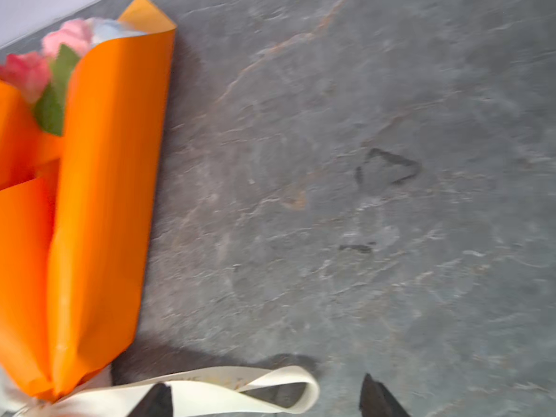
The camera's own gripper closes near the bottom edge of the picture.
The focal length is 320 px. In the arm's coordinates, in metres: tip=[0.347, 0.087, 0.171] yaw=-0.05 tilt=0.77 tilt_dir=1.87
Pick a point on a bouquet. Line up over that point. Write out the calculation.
Bouquet: at (34, 258)
Where the gripper would land: (331, 341)
Offset right in the image: about -0.199 m
Offset up in the image: about 0.058 m
Image right, in the arm's axes = (cos(yaw), sin(yaw)) = (cos(-0.05), sin(-0.05)) = (0.999, -0.050)
Image up, in the arm's axes = (-sin(yaw), cos(yaw)) = (0.050, 0.999)
Move = offset right * image right + offset up * image up = -0.199 * (0.999, -0.050) + 0.058 * (0.050, 0.999) = (-0.196, 0.068) m
Goal = tip + move = (0.347, 0.087) + (-0.196, 0.068) = (0.151, 0.155) m
Length of the move = sqrt((-0.196)^2 + 0.068^2) = 0.207 m
Already lined up (within 0.02 m)? 0.207 >= 0.02, so no
